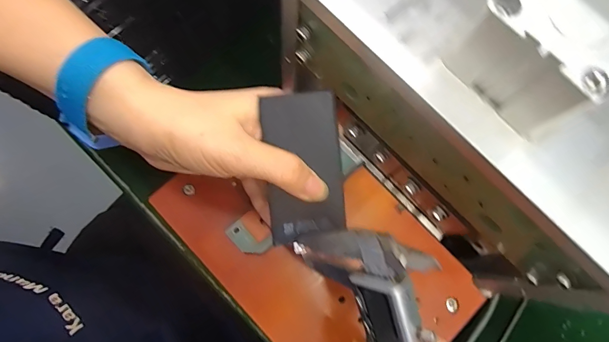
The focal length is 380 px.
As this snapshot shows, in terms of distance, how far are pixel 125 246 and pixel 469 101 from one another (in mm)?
518

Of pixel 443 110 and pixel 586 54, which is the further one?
pixel 443 110

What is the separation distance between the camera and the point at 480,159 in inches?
6.82

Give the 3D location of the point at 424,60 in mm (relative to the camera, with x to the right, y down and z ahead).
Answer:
(56, -51, 176)

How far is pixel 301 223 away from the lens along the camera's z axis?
8.66 inches

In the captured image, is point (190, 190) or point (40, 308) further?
point (190, 190)

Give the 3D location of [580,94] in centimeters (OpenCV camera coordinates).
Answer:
(9.6, -2.7, 13.2)

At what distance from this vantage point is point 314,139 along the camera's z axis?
0.703 feet

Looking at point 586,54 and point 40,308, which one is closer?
point 586,54

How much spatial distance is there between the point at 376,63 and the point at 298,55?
6.9cm

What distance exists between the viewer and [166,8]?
11.93 inches

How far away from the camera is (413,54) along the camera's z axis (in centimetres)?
17.6

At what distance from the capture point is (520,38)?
0.134m

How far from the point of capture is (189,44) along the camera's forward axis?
1.090 feet

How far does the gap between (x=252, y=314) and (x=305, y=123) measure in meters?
0.156

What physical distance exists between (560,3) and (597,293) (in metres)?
0.133

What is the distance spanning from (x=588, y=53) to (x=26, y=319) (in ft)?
0.984

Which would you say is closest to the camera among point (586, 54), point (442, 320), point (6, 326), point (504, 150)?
point (586, 54)

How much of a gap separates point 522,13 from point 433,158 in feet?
0.293

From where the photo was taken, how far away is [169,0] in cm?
30.1

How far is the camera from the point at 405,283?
169mm

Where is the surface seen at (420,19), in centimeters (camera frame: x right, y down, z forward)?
(5.5, -7.1, 17.8)

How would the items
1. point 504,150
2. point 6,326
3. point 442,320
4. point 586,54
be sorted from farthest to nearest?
point 442,320 → point 6,326 → point 504,150 → point 586,54
